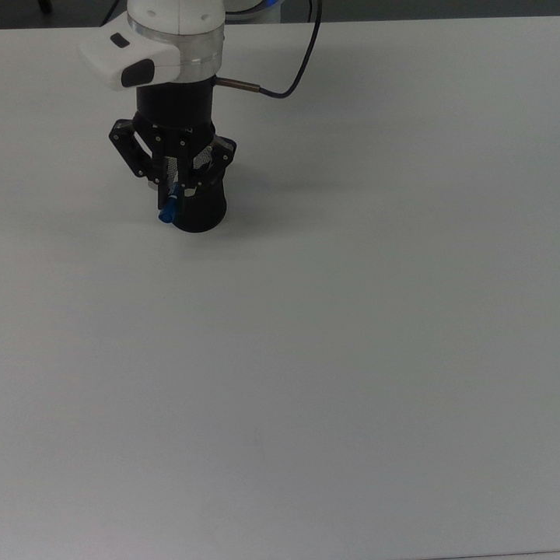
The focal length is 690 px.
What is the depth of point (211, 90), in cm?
68.3
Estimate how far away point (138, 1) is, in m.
0.60
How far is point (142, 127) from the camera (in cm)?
71.1
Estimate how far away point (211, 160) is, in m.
0.74
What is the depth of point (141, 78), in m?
0.61
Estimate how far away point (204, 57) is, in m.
0.63
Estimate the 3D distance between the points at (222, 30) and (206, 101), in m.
0.07
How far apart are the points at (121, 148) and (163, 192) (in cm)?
7.0
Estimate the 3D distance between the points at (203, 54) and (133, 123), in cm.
12.6
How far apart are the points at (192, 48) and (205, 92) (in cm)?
6.0
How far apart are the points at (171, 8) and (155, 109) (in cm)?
10.5
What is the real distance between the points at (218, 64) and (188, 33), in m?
0.06
